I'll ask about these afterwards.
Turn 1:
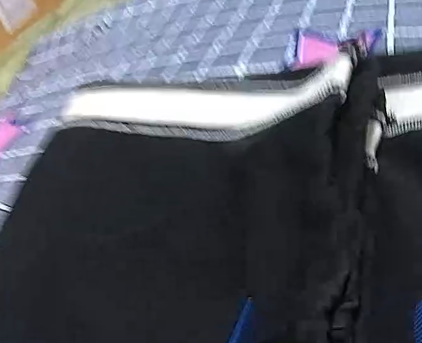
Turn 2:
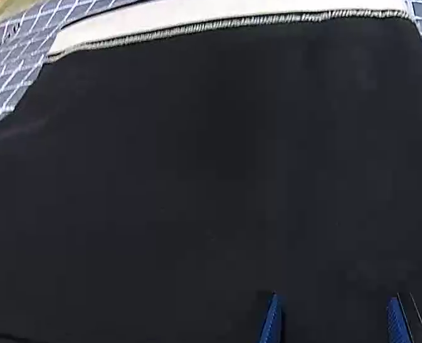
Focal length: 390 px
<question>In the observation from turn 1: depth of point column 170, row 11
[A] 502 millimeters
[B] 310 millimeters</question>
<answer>A</answer>
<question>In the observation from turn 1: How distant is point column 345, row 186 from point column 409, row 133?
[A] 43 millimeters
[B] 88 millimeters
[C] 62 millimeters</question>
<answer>C</answer>
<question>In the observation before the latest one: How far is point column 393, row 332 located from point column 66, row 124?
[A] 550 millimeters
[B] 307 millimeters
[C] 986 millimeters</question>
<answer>B</answer>
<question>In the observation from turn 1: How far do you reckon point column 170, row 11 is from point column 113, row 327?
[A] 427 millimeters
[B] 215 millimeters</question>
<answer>A</answer>
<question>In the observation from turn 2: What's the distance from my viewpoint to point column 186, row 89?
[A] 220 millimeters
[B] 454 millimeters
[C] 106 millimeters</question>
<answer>A</answer>
